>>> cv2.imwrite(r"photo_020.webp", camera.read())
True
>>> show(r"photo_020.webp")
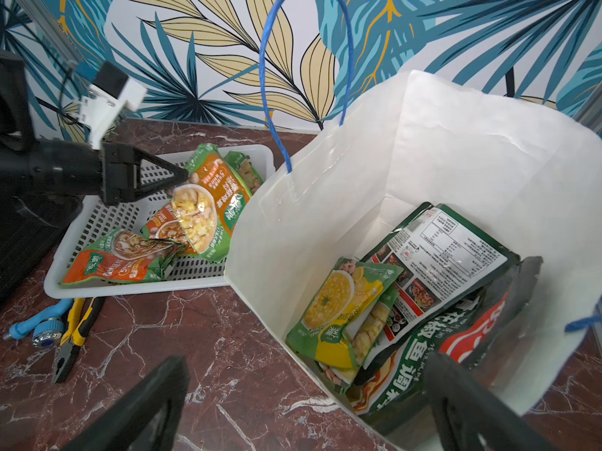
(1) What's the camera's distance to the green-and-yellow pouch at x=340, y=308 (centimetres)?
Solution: 36.0 centimetres
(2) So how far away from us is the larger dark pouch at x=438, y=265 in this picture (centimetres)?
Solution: 31.5 centimetres
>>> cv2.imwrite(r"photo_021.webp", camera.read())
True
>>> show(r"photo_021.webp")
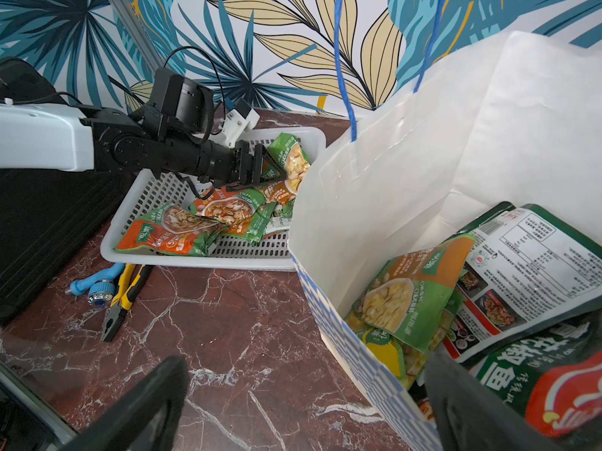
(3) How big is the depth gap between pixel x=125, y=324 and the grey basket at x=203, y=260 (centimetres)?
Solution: 8.9 centimetres
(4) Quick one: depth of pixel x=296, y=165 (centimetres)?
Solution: 47.6 centimetres
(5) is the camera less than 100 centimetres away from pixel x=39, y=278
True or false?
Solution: true
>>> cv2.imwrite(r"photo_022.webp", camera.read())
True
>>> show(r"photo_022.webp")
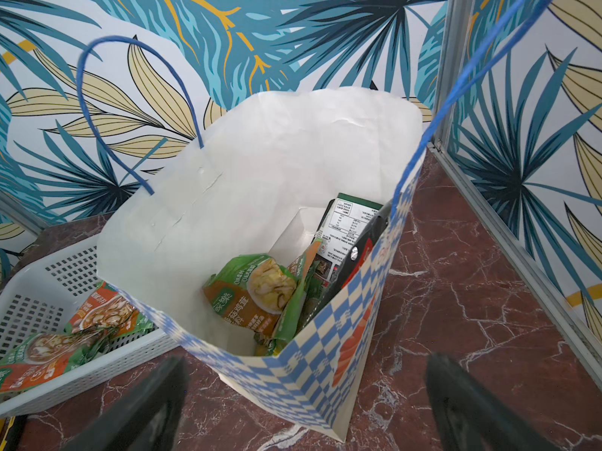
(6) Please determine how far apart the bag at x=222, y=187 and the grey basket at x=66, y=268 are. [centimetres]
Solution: 42.7 centimetres
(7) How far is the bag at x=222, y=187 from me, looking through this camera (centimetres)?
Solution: 32.2 centimetres
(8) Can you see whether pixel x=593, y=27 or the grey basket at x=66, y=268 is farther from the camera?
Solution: the grey basket at x=66, y=268
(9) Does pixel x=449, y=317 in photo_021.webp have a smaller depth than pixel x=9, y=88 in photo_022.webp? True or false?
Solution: true
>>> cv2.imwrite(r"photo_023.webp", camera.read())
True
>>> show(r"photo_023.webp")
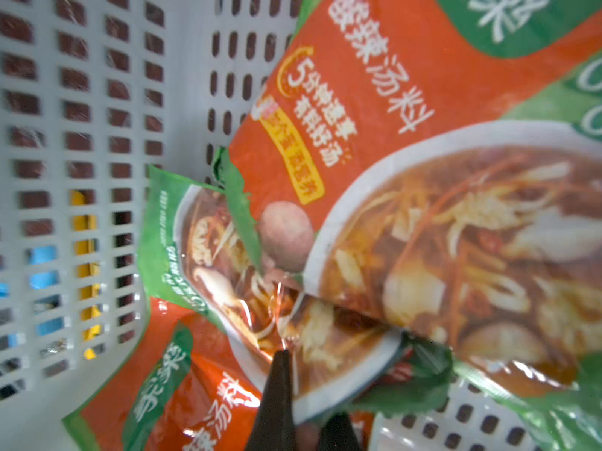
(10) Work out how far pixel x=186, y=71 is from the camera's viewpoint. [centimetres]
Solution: 12.1 centimetres
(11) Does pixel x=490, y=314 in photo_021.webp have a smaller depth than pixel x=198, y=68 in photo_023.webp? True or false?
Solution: false
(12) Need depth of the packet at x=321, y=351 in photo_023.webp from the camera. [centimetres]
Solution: 7.4 centimetres
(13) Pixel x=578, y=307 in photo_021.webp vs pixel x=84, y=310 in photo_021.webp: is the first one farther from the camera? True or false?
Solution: false
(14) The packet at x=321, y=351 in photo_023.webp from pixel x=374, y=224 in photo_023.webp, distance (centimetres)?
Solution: 3.7 centimetres
